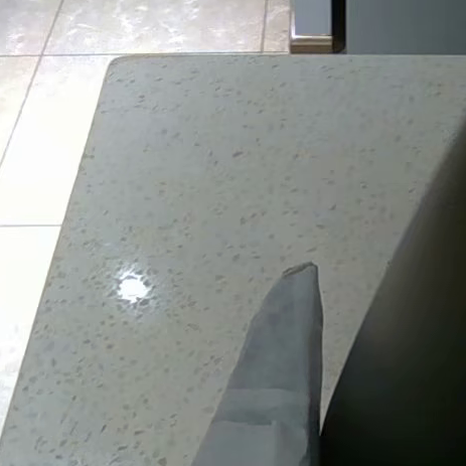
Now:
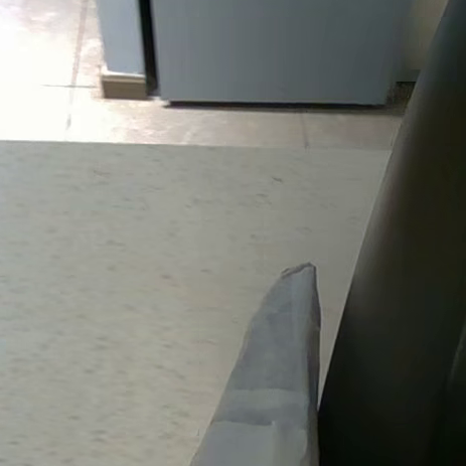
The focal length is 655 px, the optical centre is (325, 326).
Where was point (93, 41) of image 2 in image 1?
[279, 7]
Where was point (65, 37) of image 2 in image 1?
[253, 5]
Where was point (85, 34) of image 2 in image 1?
[270, 1]
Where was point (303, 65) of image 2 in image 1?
out of view
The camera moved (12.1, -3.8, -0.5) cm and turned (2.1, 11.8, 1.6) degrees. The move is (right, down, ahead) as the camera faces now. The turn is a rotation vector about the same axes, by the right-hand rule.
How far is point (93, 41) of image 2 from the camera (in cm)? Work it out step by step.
Match in image 1: (279, 7)
Lens distortion: small
Corrected for the turn = (279, 7) rotated by (-2.1, -11.8, -1.6) degrees = (133, 28)
Parallax in x = 133 − 93 = 40 px
Pixels from centre = 133 − 325 = -192 px
Depth = (focal length × move right − pixels from centre × move ahead) / parallax = (655 × 12.1 − (-192) × (-0.5)) / 40 = (7925.5 − 96) / 40 = 7829.5 / 40 = 195.7 cm
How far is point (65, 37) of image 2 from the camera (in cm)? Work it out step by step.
Match in image 1: (253, 5)
Lens distortion: small
Corrected for the turn = (253, 5) rotated by (-2.1, -11.8, -1.6) degrees = (105, 24)
Parallax in x = 105 − 65 = 40 px
Pixels from centre = 105 − 325 = -220 px
Depth = (focal length × move right − pixels from centre × move ahead) / parallax = (655 × 12.1 − (-220) × (-0.5)) / 40 = (7925.5 − 110) / 40 = 7815.5 / 40 = 195.4 cm
